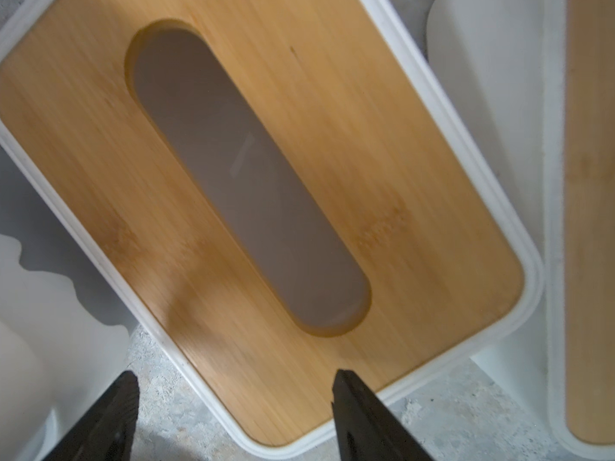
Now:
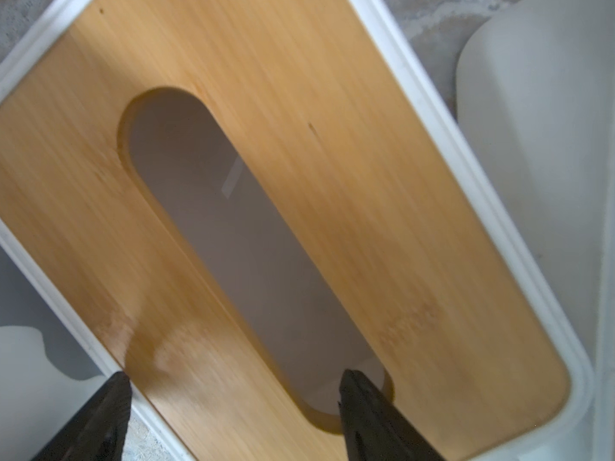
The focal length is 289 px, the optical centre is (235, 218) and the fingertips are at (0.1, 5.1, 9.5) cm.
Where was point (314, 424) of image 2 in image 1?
[299, 327]
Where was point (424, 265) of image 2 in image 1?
[393, 172]
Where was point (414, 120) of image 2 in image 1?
[379, 40]
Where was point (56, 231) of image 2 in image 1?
[70, 154]
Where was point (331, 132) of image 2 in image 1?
[310, 54]
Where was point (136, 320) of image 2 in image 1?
[141, 236]
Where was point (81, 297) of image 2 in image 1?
[91, 215]
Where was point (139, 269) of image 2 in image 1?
[143, 186]
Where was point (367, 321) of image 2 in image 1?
[345, 227]
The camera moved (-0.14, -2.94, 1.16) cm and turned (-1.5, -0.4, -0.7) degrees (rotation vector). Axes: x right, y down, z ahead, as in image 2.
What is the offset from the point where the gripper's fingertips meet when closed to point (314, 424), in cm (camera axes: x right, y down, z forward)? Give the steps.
Same point in image 1: (299, 327)
Lens distortion: small
Without the rotation = (299, 327) rotated by (1.5, 0.4, 0.7) degrees = (299, 319)
Disparity in y = 319 - 424 = -105 px
Pixels from centre = 319 - 218 = 101 px
Depth = (focal length × move down - pixels from centre × move ahead) / disparity = (289 × (-2.94) - 101 × 1.16) / (-105) = (-849.66 - 117.16) / (-105) = -966.82 / (-105) = 9.2 cm
Right of the camera ≈ 2.5 cm
Down from the camera ≈ 6.1 cm
From the fingertips = (right, down, depth) - fingertips = (2.5, 6.1, 9.2) - (0.1, 5.1, 9.5) = (2.4, 1.0, -0.3) cm
Would the fingertips close on that exact spot? maybe
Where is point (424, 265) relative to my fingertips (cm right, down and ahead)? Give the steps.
Same point in image 1: (393, 172)
Lens distortion: small
Without the rotation = (393, 172) rotated by (1.5, 0.4, 0.7) degrees = (397, 166)
Disparity in y = 166 - 265 = -99 px
Pixels from centre = 166 - 218 = -52 px
Depth = (focal length × move down - pixels from centre × move ahead) / disparity = (289 × (-2.94) - (-52) × 1.16) / (-99) = (-849.66 - (-60.32)) / (-99) = -789.34 / (-99) = 8.0 cm
Right of the camera = (x - centre x) × depth / focal length = (424 - 235) × 8.0 / 289 = 5.2 cm
Down from the camera = (y - centre y) × depth / focal length = (265 - 218) × 8.0 / 289 = 1.3 cm
From the fingertips = (right, down, depth) - fingertips = (5.2, 1.3, 8.0) - (0.1, 5.1, 9.5) = (5.1, -3.8, -1.5) cm
Would the fingertips close on that exact spot? no
